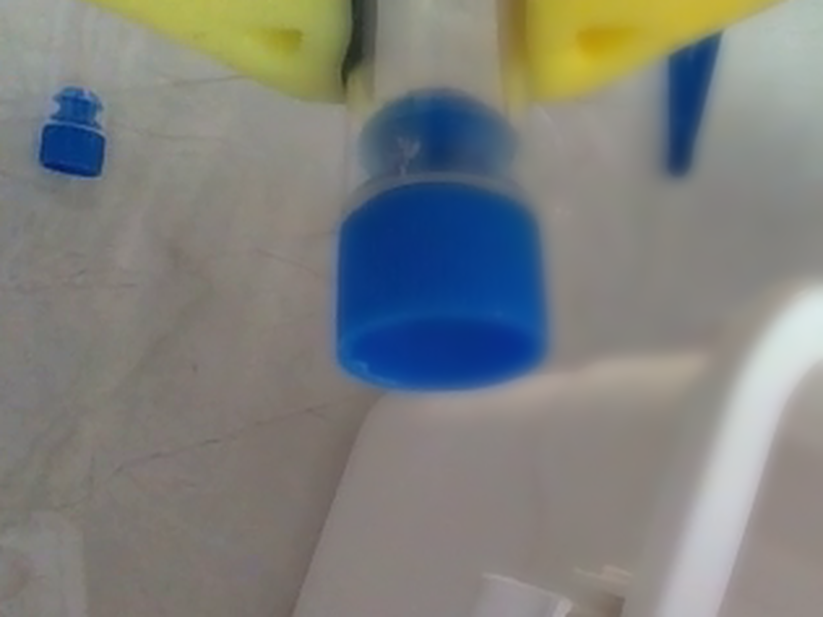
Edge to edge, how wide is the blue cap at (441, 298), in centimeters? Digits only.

1.5

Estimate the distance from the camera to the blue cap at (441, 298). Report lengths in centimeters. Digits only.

7.0

